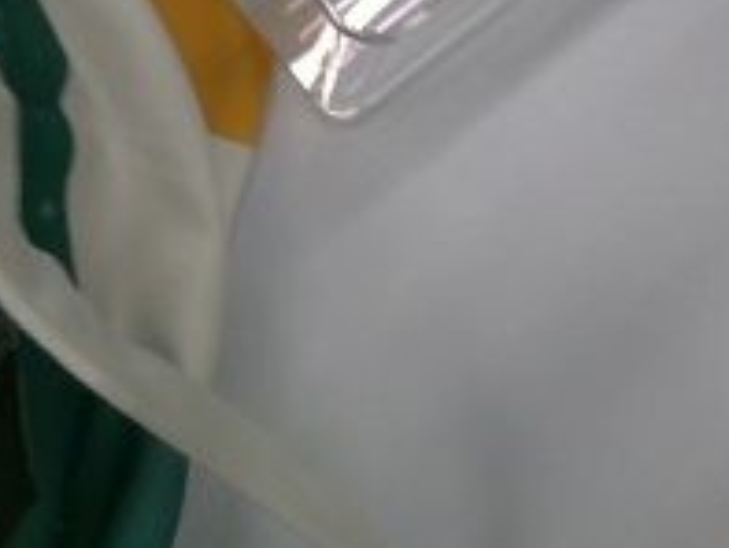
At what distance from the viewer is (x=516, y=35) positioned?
0.873ft

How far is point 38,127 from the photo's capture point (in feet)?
0.49

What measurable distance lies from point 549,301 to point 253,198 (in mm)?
100

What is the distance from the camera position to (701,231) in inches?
10.63

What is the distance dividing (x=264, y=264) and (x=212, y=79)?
58mm

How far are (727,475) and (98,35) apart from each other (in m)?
0.23

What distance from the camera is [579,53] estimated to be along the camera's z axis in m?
0.27

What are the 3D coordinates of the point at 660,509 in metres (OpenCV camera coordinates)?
(0.095, 0.076, 0.262)

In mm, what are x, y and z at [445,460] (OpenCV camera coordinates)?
(25, 59, 253)

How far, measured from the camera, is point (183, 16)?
20.8cm

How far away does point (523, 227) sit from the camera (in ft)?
0.86

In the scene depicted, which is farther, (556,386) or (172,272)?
(556,386)

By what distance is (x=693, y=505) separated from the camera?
10.38 inches

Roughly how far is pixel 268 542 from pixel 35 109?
152 mm

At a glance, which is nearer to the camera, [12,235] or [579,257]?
[12,235]

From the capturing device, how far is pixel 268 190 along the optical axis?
252 millimetres

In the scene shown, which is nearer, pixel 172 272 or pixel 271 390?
pixel 172 272

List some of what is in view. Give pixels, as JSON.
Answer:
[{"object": "white bag strap", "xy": [271, 468]}]
